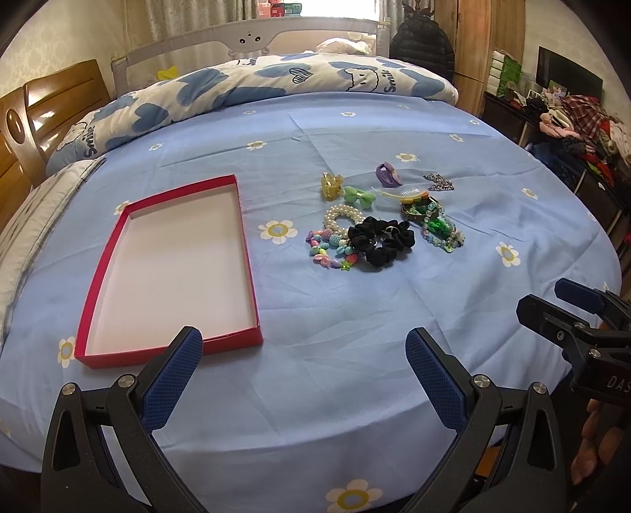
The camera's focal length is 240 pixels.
How far does the camera sit from the spot at (431, 77)? Answer: 86.5 cm.
How far into the scene is the black scrunchie @ (380, 238), counting from the camera? Answer: 28.5 cm.
Could you figure out which of the rolled white-and-blue quilt @ (245, 91) and the purple bow @ (389, 174) is farther away? Answer: The rolled white-and-blue quilt.
Tell me the distance between the spot at (493, 144) and the sparkly clip @ (438, 182). Answer: 48.5 cm.
Are the camera and the sparkly clip @ (438, 182) separated by more than 20 cm? Answer: Yes.
how much deeper in the frame is the spot at (272, 173) than the spot at (264, 437) Answer: 26.8 cm.
How far away from the viewer does the spot at (486, 298) sit? Answer: 21.3 cm.
